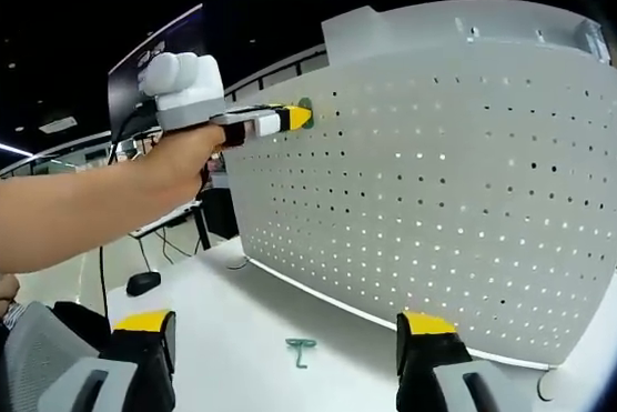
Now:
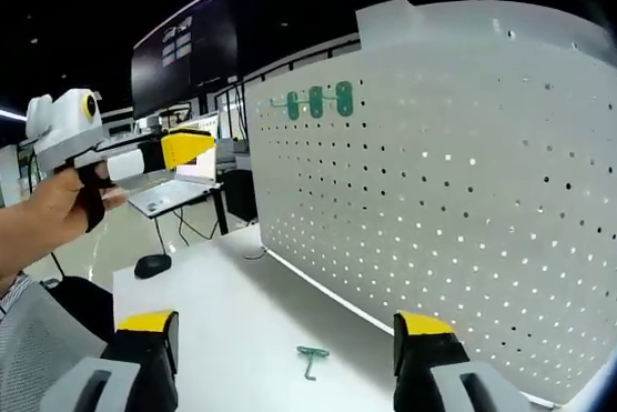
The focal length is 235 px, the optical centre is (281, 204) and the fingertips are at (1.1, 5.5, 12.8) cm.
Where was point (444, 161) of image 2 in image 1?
[417, 159]
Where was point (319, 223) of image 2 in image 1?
[294, 228]
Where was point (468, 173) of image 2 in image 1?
[442, 168]
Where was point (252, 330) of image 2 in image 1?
[242, 330]
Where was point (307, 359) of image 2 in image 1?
[296, 351]
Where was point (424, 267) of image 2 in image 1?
[408, 257]
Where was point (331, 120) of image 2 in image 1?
[306, 132]
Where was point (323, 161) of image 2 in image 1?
[299, 170]
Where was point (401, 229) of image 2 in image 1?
[382, 226]
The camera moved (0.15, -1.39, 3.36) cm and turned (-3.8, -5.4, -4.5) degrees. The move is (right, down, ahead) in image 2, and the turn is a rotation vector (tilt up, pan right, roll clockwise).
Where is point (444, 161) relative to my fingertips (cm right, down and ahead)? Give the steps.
Same point in image 1: (417, 159)
Lens distortion: too large to triangulate
Depth by eye ≈ 18.1 cm
Right of the camera ≈ 15.4 cm
Down from the camera ≈ -4.1 cm
From the fingertips = (right, down, depth) − fingertips = (15.4, -4.1, 18.1) − (1.1, 5.5, 12.8) = (14.3, -9.6, 5.3) cm
Is that point where the fingertips would close? no
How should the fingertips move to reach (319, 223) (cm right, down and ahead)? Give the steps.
Same point in image 1: (294, 228)
Lens distortion: small
Without the rotation = (294, 228) rotated by (3.8, 5.4, 4.5) degrees = (315, 214)
Parallax in y = 214 − 223 = -9 px, too small to triangulate
Depth by eye ≈ 36.6 cm
Right of the camera = (x − centre x) × depth / focal length = (319 − 281) × 36.6 / 235 = 5.9 cm
Down from the camera = (y − centre y) × depth / focal length = (223 − 204) × 36.6 / 235 = 3.0 cm
From the fingertips = (right, down, depth) − fingertips = (5.9, 3.0, 36.6) − (1.1, 5.5, 12.8) = (4.8, -2.5, 23.8) cm
Is that point where the fingertips would close? no
